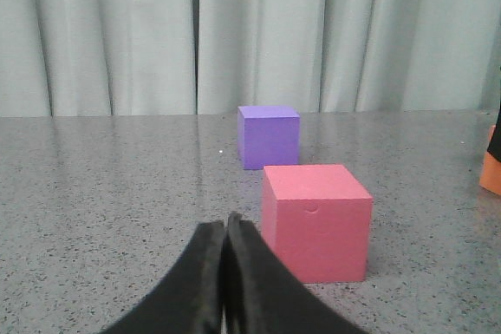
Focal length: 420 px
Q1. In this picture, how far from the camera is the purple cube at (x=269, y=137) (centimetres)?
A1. 46.5 centimetres.

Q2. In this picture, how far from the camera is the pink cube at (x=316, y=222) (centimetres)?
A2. 26.3 centimetres.

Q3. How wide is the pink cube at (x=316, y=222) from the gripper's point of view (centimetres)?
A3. 7.7 centimetres.

